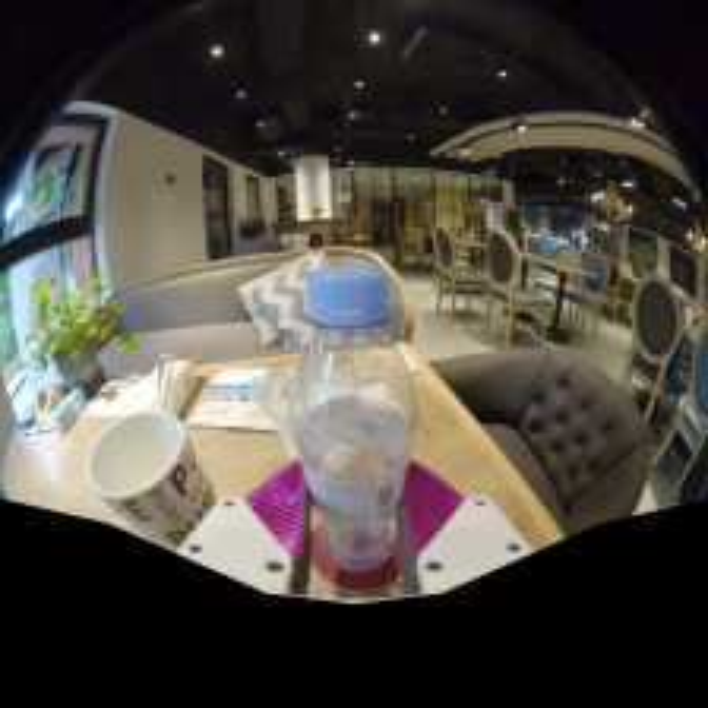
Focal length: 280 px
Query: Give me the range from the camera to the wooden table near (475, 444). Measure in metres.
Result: Approximately 0.300 meters
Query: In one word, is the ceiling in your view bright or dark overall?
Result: Dark
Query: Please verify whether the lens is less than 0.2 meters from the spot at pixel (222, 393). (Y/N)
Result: N
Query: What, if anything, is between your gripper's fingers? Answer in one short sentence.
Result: A clear plastic bottle with a blue cap is between my gripper's fingers.
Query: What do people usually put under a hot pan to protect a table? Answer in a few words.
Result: A trivet or heatproof mat
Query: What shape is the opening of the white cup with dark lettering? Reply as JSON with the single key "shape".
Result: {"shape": "round"}
